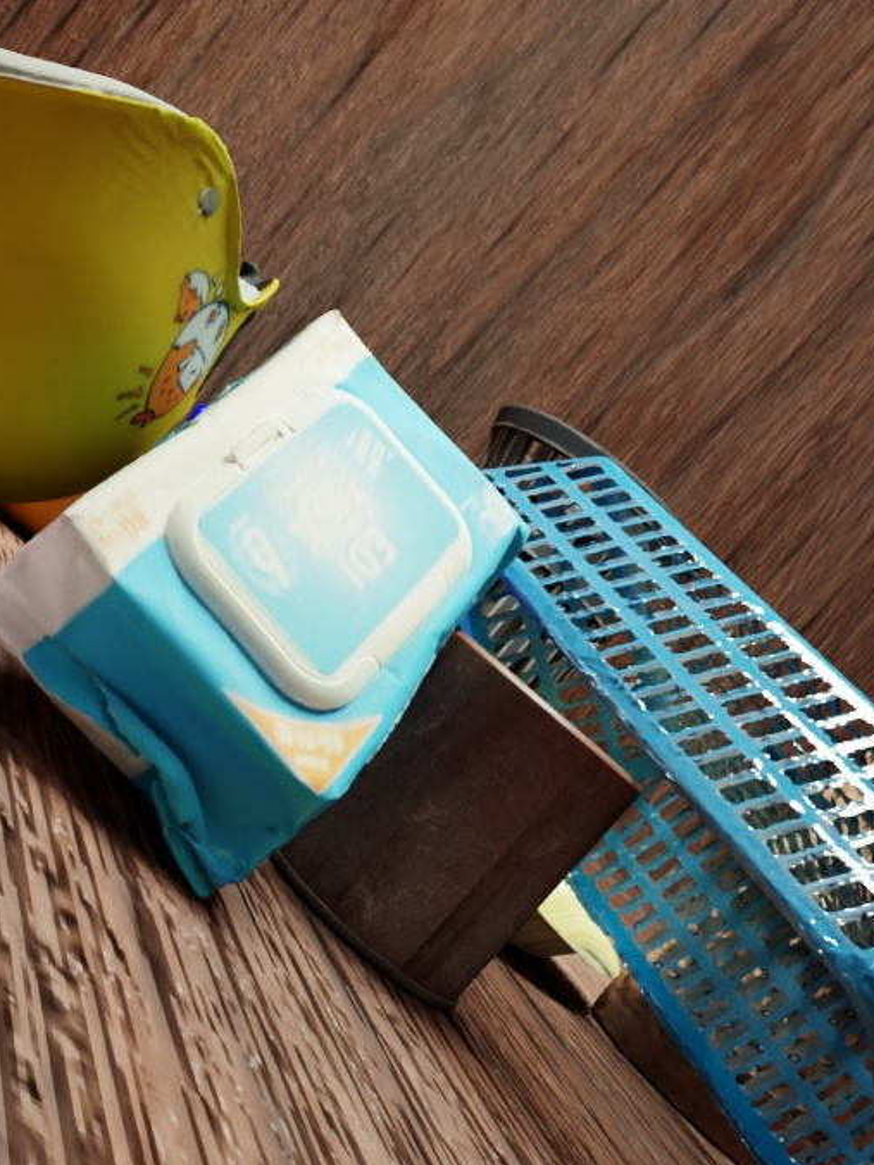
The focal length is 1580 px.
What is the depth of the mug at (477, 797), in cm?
58.2
